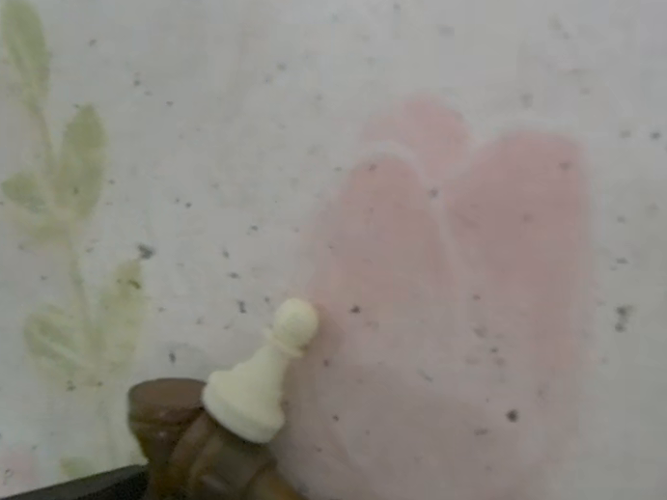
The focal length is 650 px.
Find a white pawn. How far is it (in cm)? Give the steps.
Pixel: (242, 395)
Opposite edges: (234, 432), (279, 307)
Size in pixels = sqrt((279 - 234)^2 + (432 - 307)^2) = 133 px
Real size ≈ 2.3 cm
Distance = focal length * real size / size in pixels = 650 * 2.3 / 133 = 11.2 cm
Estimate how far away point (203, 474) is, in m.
0.116
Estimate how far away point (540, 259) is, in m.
0.103
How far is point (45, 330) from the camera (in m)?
0.153
